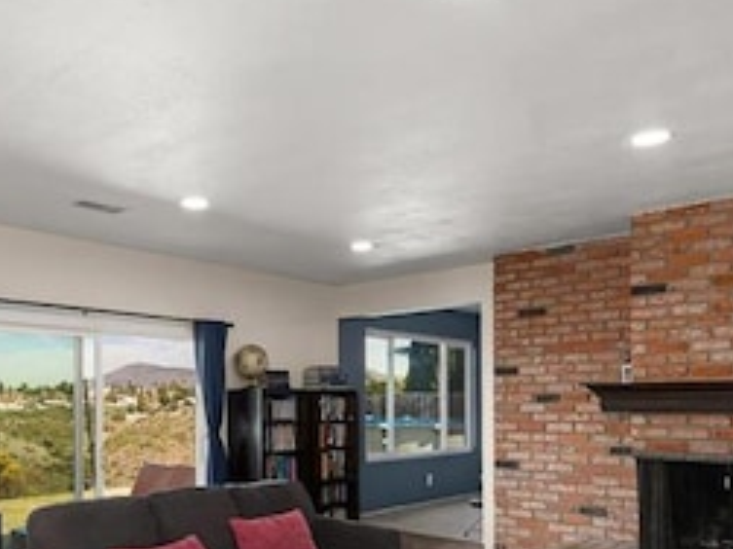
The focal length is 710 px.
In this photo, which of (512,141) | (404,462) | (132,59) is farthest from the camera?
(404,462)

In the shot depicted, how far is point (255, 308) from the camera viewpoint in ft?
21.0

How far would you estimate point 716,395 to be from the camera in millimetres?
4278

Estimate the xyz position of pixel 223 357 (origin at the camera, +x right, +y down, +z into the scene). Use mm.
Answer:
(-1240, 720, 5864)

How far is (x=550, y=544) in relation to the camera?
5333mm

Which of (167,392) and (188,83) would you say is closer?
(188,83)

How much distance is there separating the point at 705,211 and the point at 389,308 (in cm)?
298

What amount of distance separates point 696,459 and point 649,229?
1394 mm

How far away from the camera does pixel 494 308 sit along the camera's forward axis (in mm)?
6020

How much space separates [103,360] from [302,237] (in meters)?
1.71

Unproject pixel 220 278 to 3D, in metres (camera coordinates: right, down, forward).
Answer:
(-1.29, 0.06, 6.04)

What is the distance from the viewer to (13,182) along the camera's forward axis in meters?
3.61

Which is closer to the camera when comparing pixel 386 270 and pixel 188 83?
pixel 188 83

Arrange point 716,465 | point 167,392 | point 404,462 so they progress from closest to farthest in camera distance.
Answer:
point 716,465 → point 167,392 → point 404,462

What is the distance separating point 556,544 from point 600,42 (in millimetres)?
3879

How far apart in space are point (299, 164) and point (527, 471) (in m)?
3.22

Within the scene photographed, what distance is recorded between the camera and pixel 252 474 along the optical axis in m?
5.78

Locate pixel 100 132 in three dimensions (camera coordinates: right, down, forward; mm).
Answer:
(-1161, -596, 3036)

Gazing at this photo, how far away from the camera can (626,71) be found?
284cm

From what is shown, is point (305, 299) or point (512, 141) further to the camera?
point (305, 299)

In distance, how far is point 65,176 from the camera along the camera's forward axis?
11.7ft

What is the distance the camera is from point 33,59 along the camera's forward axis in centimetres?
240

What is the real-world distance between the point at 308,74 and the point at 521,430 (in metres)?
3.83
